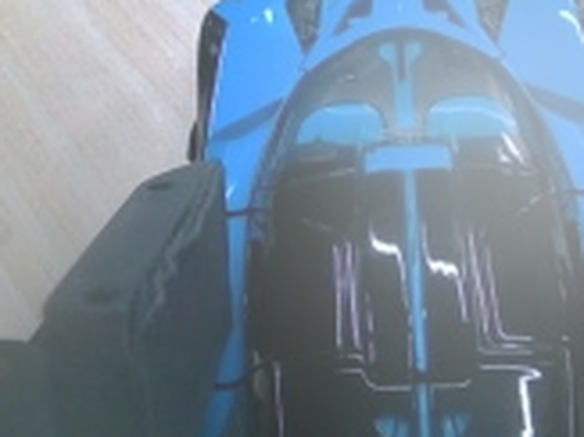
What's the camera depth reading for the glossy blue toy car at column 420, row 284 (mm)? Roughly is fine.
92
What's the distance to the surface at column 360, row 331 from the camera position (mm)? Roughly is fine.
92
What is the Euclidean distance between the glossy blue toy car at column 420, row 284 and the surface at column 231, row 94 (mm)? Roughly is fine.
48
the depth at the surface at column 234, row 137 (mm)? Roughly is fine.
120
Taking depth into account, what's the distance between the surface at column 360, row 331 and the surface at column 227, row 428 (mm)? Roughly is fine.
19
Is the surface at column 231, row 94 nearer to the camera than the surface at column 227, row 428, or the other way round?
surface at column 227, row 428
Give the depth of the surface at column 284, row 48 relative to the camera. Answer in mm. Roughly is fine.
129
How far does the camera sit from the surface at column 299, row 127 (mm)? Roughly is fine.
118
